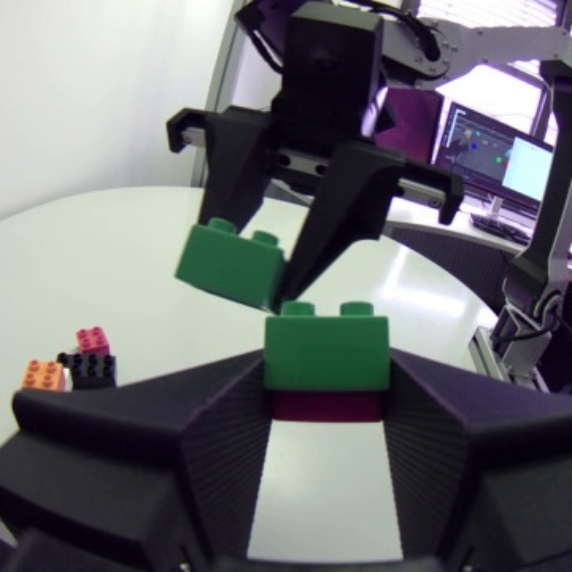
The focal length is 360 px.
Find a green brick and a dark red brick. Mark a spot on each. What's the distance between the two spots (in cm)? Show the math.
Green brick: pixel (329, 345), depth ≈ 9.1 cm
Dark red brick: pixel (329, 409), depth ≈ 9.4 cm
Offset in the image plane ≈ 1.9 cm
Depth offset = 9.4 - 9.1 = 0.3 cm
Distance = sqrt(offset in the image plane^2 + depth offset^2) = sqrt(1.9^2 + 0.3^2) = 1.9 cm
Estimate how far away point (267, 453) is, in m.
0.28
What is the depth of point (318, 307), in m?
0.53
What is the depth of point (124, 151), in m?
0.87
